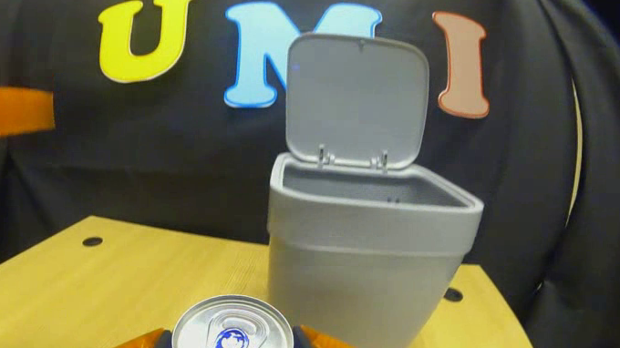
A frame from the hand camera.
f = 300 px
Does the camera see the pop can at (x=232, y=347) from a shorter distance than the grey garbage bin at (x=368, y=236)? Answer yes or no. yes
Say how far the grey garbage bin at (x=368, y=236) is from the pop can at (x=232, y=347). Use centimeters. 14.1cm
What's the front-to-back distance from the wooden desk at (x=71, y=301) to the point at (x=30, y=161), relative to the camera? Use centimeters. 31.4cm
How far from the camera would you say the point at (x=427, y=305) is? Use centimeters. 25.5cm
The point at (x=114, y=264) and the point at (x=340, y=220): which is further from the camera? the point at (x=114, y=264)
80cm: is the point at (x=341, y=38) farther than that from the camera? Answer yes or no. no
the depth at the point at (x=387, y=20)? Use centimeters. 56.7cm
